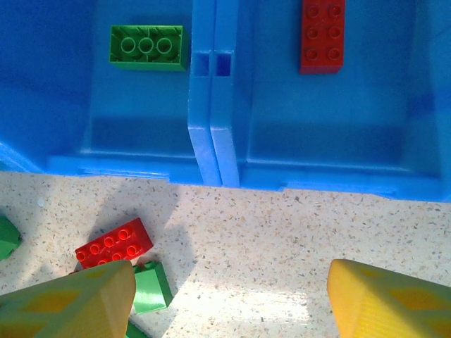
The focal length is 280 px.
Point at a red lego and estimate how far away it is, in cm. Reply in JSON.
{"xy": [323, 35], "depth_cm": 20.8}
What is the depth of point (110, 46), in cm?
23.1
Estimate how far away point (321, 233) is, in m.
0.240
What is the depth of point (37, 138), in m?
0.204
